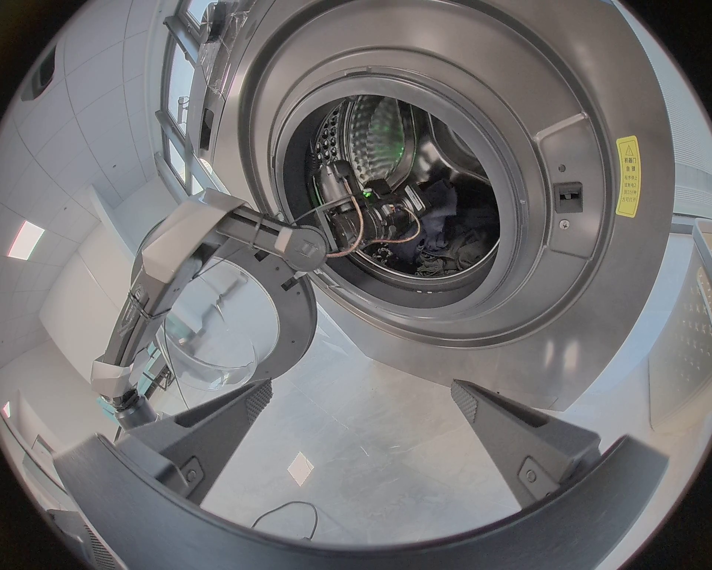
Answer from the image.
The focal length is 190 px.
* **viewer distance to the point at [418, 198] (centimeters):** 25
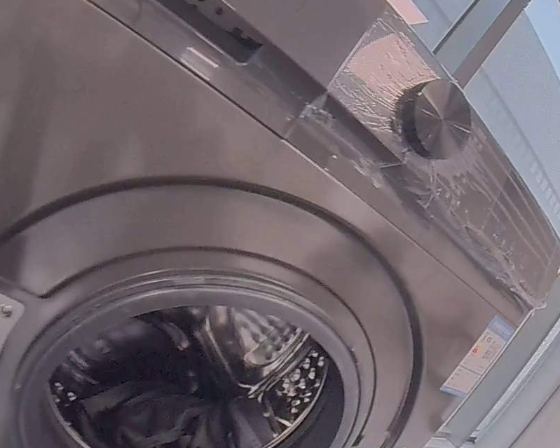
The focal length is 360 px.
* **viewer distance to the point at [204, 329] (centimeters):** 58
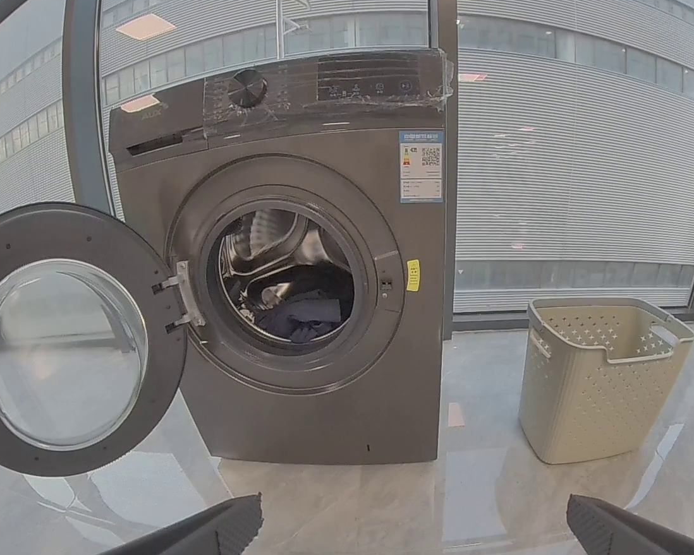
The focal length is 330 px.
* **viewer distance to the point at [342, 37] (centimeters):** 110
